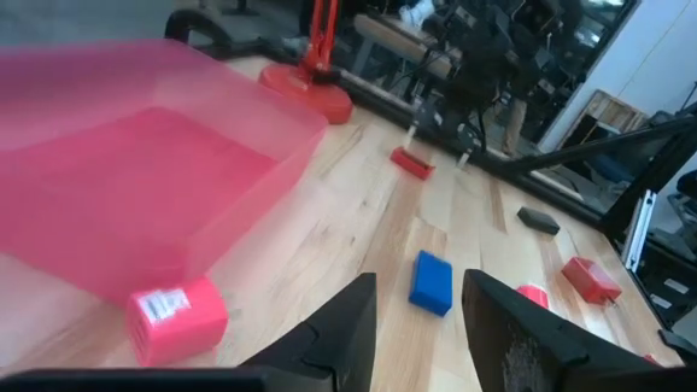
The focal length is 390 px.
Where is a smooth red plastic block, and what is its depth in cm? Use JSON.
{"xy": [177, 315], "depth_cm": 19.7}
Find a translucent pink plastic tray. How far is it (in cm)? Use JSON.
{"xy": [157, 150], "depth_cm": 35.4}
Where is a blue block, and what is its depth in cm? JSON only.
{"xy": [432, 276], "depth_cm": 35.6}
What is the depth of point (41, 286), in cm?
21.3
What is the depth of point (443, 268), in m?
0.37
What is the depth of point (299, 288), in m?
0.30
